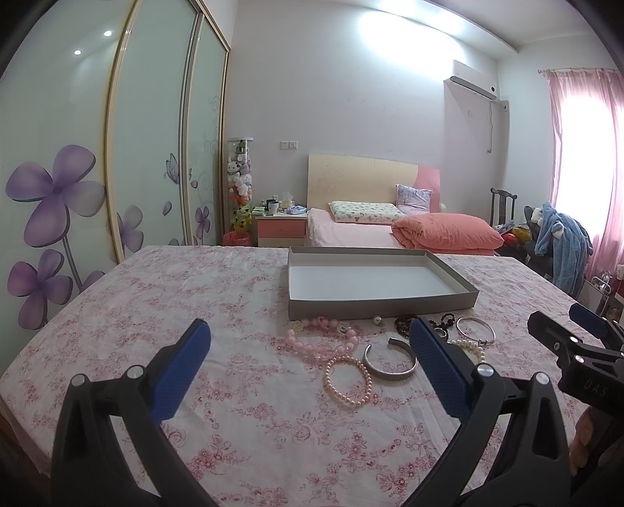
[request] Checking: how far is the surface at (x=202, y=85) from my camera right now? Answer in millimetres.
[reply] 1387 millimetres
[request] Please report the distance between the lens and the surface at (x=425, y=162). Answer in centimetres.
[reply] 230.4 centimetres
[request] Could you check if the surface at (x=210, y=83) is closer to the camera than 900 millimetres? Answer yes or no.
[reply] No
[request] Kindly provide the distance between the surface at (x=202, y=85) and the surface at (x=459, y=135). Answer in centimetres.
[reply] 274.4 centimetres
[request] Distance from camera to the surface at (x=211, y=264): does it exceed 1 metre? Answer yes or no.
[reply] No
